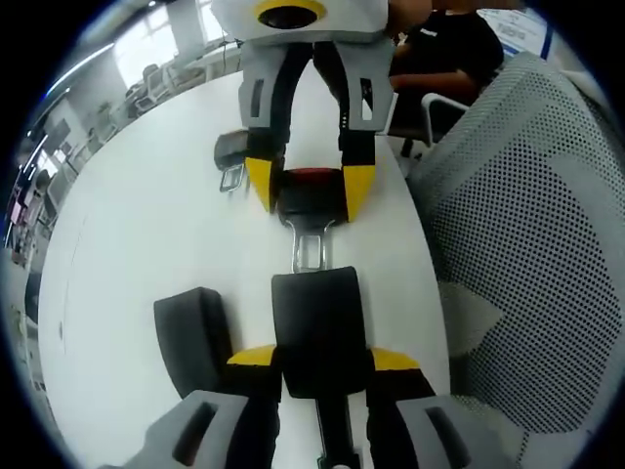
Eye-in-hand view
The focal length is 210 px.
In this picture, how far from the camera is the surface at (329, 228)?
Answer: Depth: 0.160 metres.
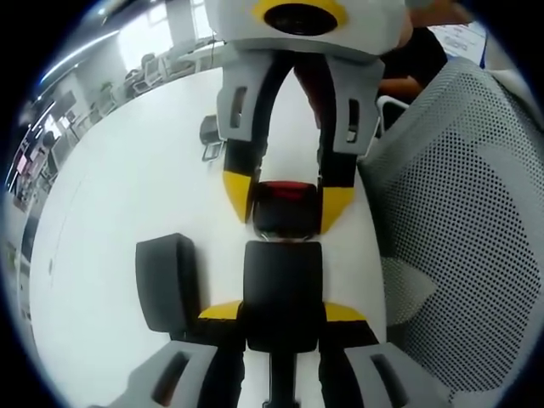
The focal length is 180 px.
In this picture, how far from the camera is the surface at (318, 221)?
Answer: Depth: 0.135 metres.
